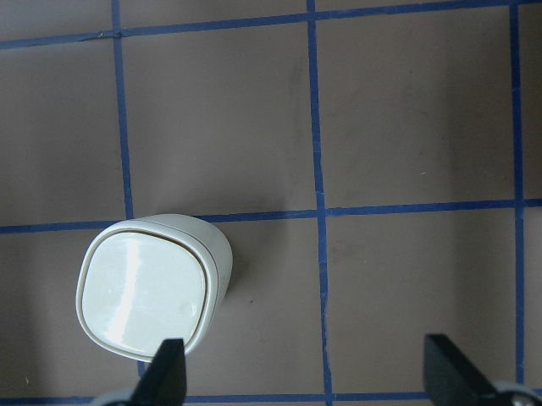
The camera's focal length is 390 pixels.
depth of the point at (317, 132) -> ~478 mm
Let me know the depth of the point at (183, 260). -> ~360 mm
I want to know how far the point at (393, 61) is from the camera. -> ~465 mm
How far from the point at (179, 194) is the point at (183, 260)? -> ~154 mm
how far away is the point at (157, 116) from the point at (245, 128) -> ~111 mm
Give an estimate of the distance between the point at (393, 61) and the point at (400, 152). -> ~109 mm
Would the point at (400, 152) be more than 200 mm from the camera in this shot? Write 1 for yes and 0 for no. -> 1
